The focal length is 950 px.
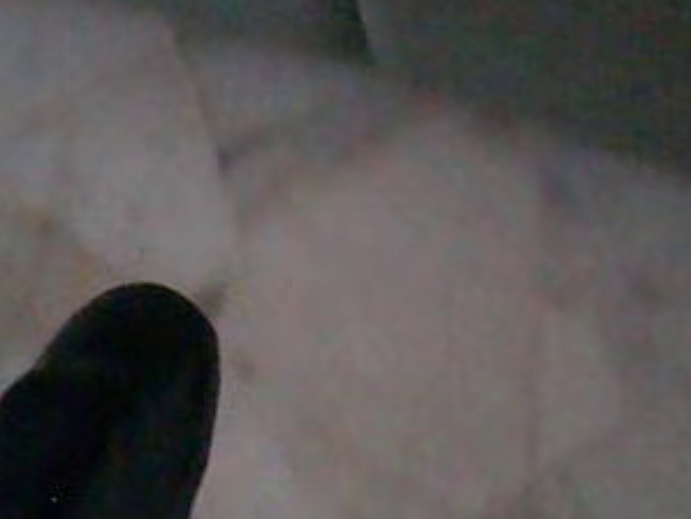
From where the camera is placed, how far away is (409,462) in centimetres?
73.2

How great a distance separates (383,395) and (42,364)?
679 millimetres

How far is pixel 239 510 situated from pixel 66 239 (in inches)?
12.03

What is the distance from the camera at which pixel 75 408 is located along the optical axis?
8.1 cm

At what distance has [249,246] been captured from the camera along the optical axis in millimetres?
839

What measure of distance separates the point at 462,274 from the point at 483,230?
44 mm

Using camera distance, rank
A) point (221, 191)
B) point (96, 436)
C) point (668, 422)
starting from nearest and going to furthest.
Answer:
point (96, 436), point (668, 422), point (221, 191)

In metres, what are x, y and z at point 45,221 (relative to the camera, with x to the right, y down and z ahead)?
(-0.272, -0.034, 0.894)

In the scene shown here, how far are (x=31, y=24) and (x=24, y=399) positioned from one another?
0.965m

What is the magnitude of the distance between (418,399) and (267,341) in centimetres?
13.9

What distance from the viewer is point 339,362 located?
77.7 cm

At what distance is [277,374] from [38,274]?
0.821ft

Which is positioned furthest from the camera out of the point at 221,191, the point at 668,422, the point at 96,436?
the point at 221,191

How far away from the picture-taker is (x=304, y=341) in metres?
0.791

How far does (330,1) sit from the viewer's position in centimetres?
71.6

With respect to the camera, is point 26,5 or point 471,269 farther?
point 26,5

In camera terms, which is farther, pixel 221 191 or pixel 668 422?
pixel 221 191

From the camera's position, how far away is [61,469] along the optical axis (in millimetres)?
74

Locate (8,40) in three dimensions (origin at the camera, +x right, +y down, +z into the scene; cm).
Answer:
(-33.0, -21.5, 97.1)

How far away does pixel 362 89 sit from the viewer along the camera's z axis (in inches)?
34.50

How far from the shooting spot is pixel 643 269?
75.1 centimetres

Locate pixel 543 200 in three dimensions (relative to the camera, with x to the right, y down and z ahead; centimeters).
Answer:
(17.0, -5.0, 79.5)

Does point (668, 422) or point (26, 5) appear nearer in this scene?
point (668, 422)
